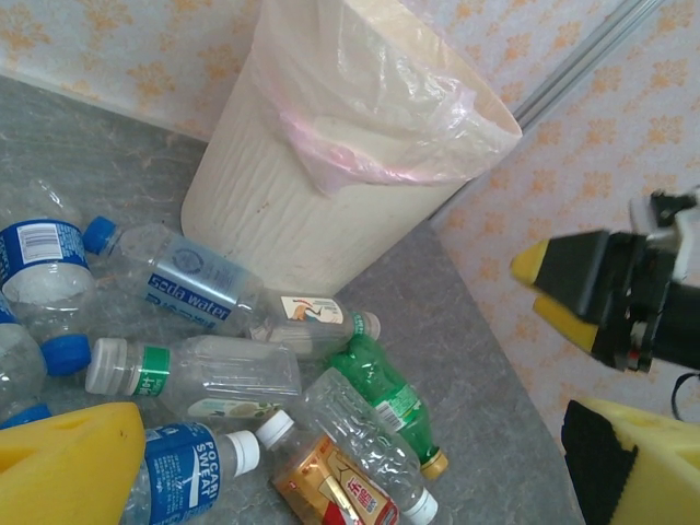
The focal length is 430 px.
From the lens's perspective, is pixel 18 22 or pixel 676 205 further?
pixel 18 22

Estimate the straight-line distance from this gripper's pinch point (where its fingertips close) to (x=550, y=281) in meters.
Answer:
0.24

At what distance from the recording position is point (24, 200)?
32.9 cm

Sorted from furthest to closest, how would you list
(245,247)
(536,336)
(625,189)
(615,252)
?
(536,336), (625,189), (245,247), (615,252)

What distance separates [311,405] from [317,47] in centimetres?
29.2

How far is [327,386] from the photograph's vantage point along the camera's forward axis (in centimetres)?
39.0

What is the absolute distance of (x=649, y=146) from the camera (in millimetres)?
695

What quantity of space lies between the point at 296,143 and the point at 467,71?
0.889 ft

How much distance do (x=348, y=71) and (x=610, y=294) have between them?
0.23 meters

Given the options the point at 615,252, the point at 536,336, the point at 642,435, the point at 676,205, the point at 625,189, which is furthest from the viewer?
the point at 536,336

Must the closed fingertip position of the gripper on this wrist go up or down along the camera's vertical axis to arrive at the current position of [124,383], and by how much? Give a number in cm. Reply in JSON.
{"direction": "down", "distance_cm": 5.1}

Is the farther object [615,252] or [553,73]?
[553,73]

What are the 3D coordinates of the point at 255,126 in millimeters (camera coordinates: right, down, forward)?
(-75, -116, 362)

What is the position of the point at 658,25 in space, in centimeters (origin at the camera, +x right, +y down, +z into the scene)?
(51.9, -39.3, 70.6)

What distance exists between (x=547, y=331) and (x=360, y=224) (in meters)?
0.55

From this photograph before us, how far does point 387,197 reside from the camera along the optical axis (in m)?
0.37

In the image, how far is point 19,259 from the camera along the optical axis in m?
0.30

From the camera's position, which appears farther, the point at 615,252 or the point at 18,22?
the point at 18,22

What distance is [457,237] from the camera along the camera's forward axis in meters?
0.95

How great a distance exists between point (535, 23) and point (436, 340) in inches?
21.33

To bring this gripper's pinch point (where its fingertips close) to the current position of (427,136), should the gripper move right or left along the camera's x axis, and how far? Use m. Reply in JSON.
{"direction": "right", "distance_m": 0.058}

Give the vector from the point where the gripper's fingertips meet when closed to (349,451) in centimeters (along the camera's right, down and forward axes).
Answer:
(0.3, 13.0, 28.3)

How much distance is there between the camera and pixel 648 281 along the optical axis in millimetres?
272

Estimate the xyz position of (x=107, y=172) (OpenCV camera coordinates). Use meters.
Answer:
(-0.260, -0.100, 0.469)

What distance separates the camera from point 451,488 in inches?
19.01

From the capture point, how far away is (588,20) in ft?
2.40

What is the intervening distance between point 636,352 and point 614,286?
63mm
